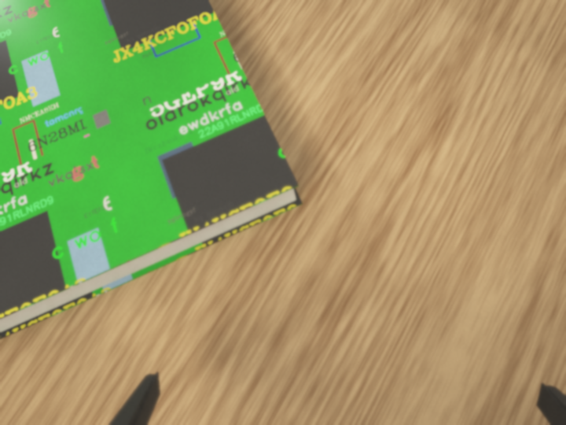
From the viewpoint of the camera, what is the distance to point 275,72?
0.565 ft

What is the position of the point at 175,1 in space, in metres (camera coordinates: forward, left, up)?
(0.168, 0.040, 0.079)

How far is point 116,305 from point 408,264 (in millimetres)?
96

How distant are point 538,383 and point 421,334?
0.03 meters

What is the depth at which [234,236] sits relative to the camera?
15.2 centimetres

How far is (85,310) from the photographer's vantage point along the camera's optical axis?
0.490 feet

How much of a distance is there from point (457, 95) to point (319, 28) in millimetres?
59

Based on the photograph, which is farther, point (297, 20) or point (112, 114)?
point (297, 20)

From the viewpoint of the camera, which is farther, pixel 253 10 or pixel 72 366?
pixel 253 10

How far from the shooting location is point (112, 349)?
0.14 metres

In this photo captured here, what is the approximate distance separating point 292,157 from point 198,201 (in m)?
0.04

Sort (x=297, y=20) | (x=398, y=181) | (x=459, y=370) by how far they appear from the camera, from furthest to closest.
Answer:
(x=297, y=20)
(x=398, y=181)
(x=459, y=370)

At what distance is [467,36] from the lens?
167 mm

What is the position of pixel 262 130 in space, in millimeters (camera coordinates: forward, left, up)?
(145, 6, 27)

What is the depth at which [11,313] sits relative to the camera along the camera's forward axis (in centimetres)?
13.5

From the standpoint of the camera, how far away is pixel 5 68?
6.56 inches

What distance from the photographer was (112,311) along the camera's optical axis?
0.486 ft

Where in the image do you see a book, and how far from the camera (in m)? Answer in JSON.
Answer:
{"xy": [122, 148], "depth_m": 0.149}
